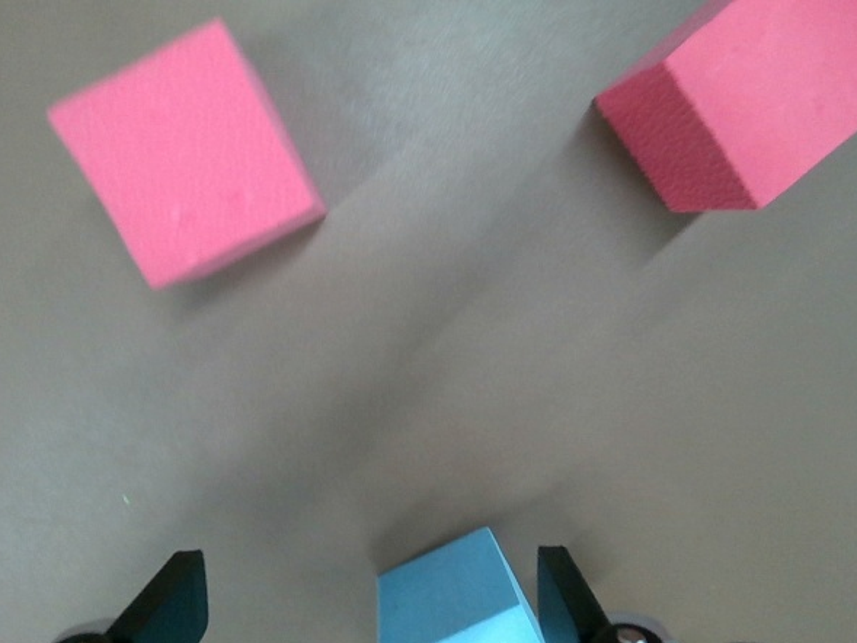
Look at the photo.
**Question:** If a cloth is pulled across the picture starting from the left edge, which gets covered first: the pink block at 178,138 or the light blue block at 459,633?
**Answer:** the pink block

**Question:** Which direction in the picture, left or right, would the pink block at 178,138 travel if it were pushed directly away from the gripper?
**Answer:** left

